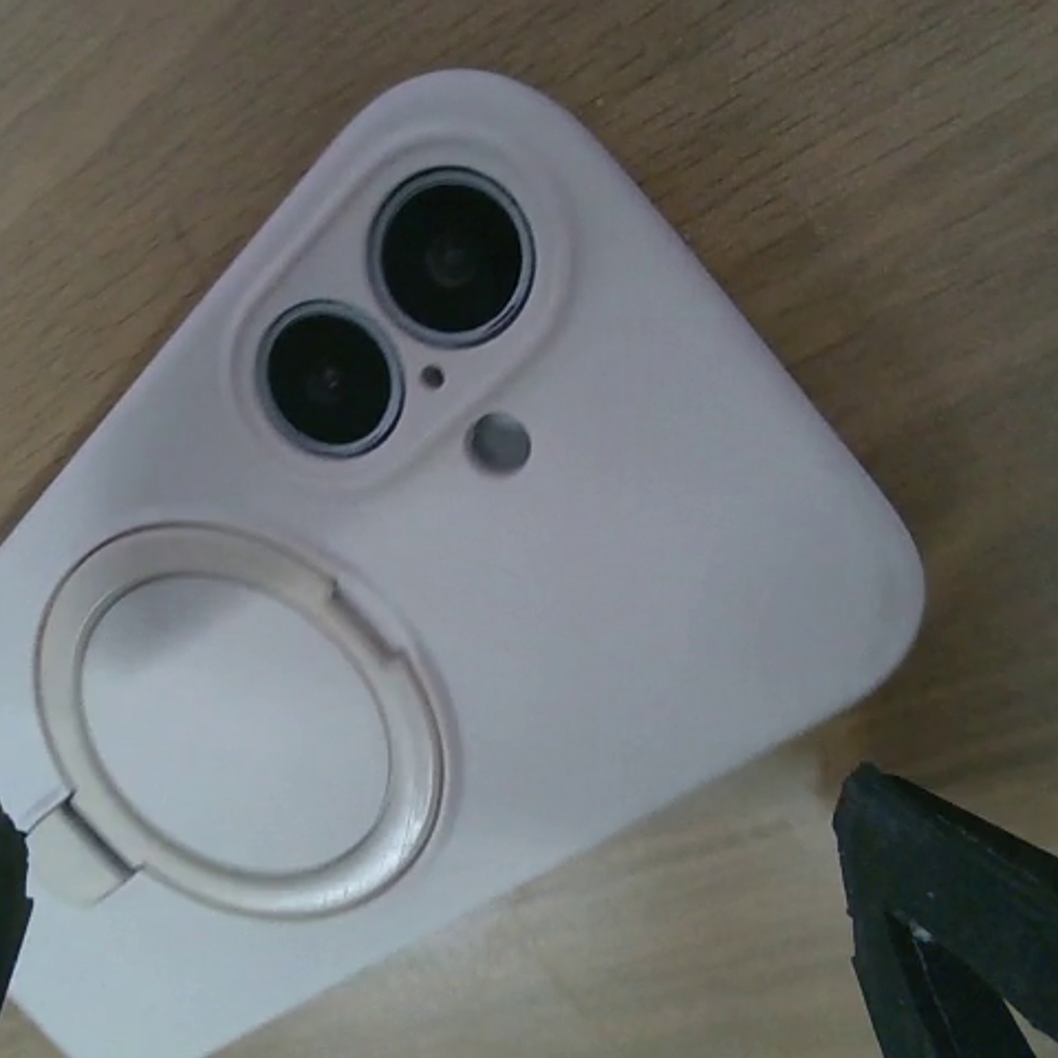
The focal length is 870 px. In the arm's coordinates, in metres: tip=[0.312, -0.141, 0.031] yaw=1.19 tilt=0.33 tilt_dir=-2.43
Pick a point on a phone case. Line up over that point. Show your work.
Phone case: pixel (494, 666)
Spot straight below the gripper: (451, 787)
Error right in the picture ~ 0.005 m
Error up in the picture ~ 0.017 m
Picture right, in the arm's axes = (cos(yaw), sin(yaw)) = (cos(1.19), sin(1.19)) = (0.372, 0.928)
Picture up, in the arm's axes = (-sin(yaw), cos(yaw)) = (-0.928, 0.372)
Move = error right * picture right + error up * picture up = 0.005 * (0.372, 0.928) + 0.017 * (-0.928, 0.372) = (-0.014, 0.011) m
Target = tip + move = (0.312, -0.141) + (-0.014, 0.011) = (0.298, -0.130) m
Length of the move = sqrt((-0.014)**2 + 0.011**2) = 0.018 m
Lined up to begin with (within 0.02 m)? 0.018 < 0.02, so yes
